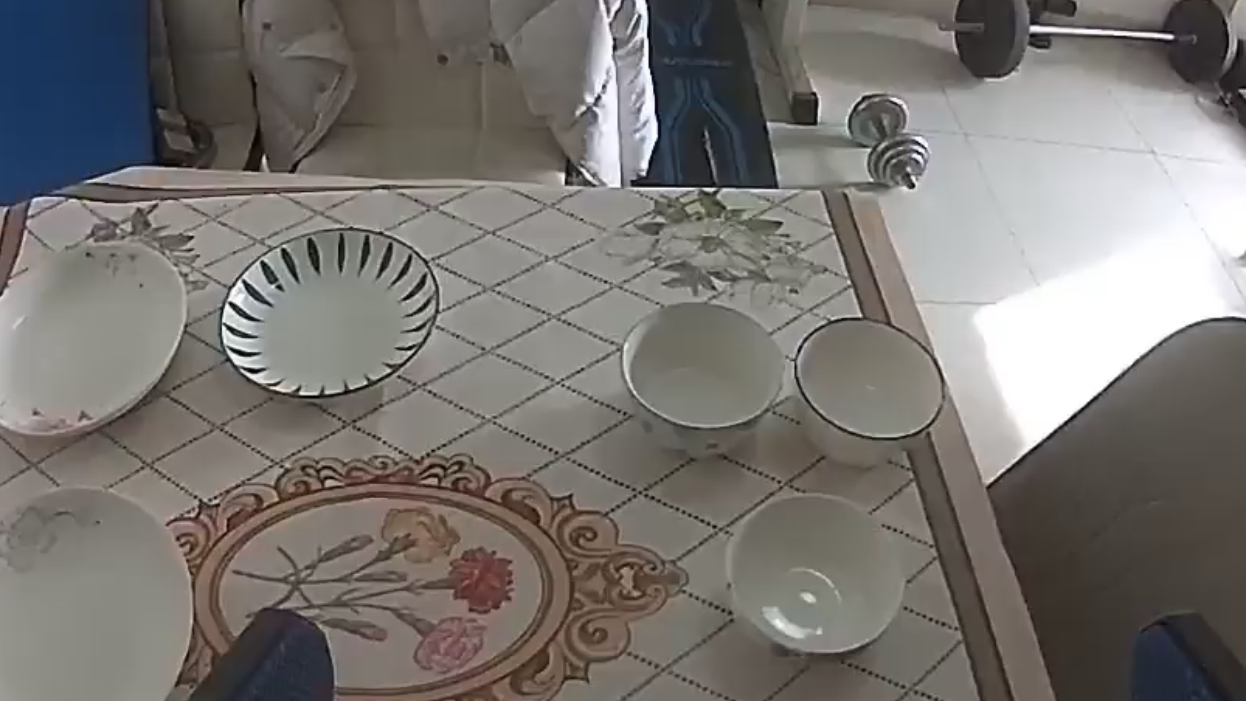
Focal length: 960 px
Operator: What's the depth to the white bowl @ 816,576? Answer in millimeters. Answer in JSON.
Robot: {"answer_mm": 651}
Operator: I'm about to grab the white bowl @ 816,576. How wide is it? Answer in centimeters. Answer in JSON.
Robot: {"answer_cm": 12.1}
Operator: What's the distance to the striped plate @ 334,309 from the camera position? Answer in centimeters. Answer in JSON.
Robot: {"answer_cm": 74.3}
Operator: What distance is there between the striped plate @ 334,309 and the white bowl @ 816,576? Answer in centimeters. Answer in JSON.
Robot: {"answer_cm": 44.0}
